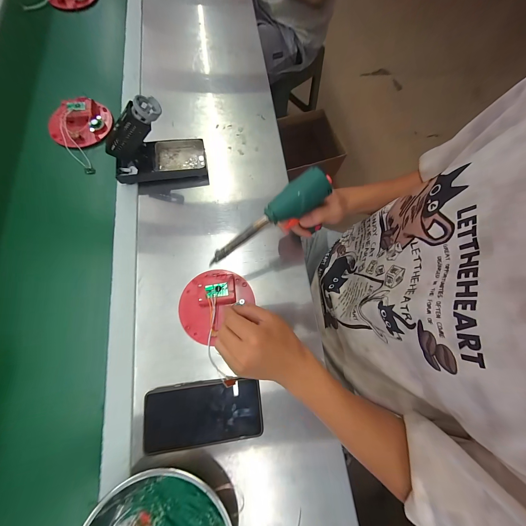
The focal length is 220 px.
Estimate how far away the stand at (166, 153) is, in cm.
39.1
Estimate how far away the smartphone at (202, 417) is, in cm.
31.6
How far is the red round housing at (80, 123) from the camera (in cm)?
46.5
